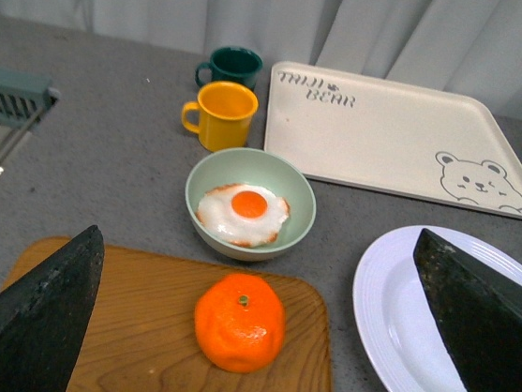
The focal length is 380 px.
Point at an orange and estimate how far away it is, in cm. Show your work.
Location: (240, 322)
Edge pixels: (239, 273), (239, 371)
Size in the image = 371 − 273 = 98 px
Real size ≈ 7.3 cm
Distance = focal length × real size ÷ size in the image = 380 × 7.3 ÷ 98 = 28.3 cm
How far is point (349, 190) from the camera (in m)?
0.484
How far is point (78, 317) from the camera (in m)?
0.086
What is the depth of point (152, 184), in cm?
45.1
